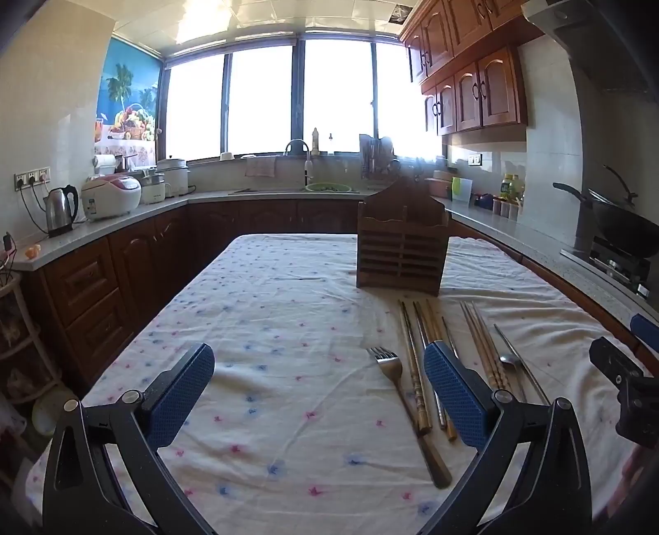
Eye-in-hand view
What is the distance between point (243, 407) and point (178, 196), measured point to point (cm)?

182.1

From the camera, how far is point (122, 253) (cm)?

85.8

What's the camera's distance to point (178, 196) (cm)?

160.3

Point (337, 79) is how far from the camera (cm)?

172.3

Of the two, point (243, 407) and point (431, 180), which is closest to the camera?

point (243, 407)

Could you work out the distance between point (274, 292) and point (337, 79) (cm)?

214.8

